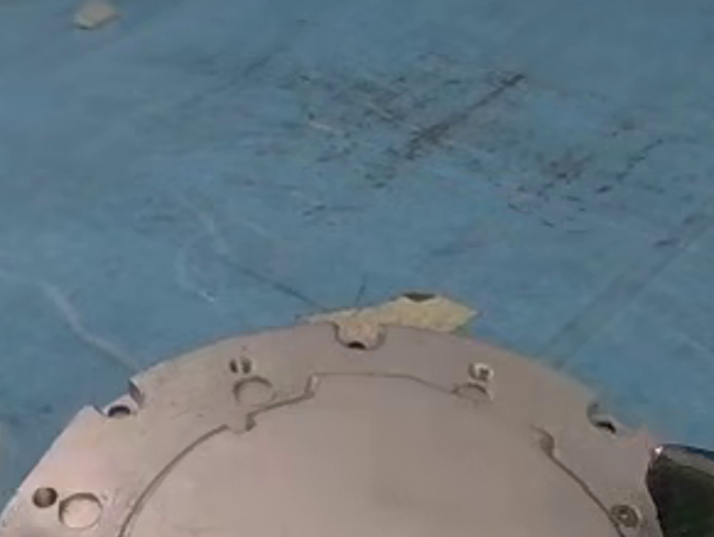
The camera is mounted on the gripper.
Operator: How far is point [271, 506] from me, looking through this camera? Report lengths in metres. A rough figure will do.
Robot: approximately 0.10 metres
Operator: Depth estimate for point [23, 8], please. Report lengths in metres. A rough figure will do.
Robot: approximately 0.42 metres
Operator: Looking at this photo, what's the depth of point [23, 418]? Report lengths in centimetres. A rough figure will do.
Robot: approximately 20 centimetres
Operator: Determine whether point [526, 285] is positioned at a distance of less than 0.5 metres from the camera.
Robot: yep
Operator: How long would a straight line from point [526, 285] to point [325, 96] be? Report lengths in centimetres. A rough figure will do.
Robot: approximately 12 centimetres
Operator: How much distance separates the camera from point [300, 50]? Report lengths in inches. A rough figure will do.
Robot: approximately 13 inches
